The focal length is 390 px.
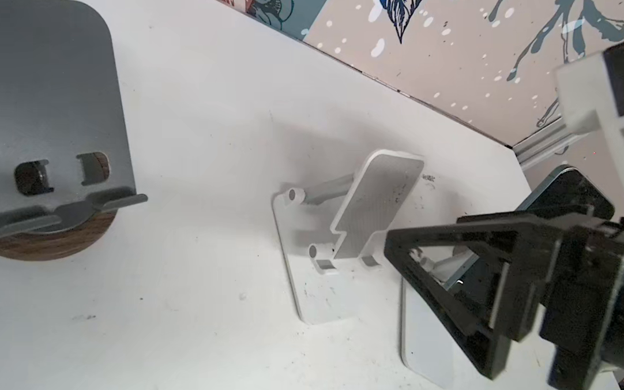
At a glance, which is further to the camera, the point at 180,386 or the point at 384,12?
the point at 384,12

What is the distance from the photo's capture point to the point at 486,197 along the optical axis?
63.5cm

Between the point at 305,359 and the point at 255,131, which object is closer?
the point at 305,359

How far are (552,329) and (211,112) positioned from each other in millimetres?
294

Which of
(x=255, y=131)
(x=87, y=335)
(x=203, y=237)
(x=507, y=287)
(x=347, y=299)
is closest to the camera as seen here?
(x=507, y=287)

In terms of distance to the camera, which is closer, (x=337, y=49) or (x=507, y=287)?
(x=507, y=287)

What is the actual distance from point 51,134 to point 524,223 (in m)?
0.219

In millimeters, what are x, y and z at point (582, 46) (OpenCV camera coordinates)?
(435, -225, 660)

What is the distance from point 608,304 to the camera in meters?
0.164

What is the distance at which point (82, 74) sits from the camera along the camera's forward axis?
0.191 m

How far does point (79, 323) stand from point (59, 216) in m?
0.065

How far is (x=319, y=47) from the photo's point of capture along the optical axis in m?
0.564

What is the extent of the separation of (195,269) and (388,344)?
0.192 metres

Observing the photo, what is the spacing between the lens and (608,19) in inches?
24.53

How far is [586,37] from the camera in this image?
646mm

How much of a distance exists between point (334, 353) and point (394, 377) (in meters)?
0.069

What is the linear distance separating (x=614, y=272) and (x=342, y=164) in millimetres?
298

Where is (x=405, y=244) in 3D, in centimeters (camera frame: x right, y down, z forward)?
(5.0, 2.6, 21.6)

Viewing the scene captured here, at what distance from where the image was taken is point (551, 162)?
0.830 meters

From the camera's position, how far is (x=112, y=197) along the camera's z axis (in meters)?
0.207

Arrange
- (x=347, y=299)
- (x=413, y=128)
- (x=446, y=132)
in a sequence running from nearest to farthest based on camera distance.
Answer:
1. (x=347, y=299)
2. (x=413, y=128)
3. (x=446, y=132)

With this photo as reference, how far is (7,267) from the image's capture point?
20.5 cm

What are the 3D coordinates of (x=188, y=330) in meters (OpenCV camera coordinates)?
(-0.082, 0.084, 0.252)
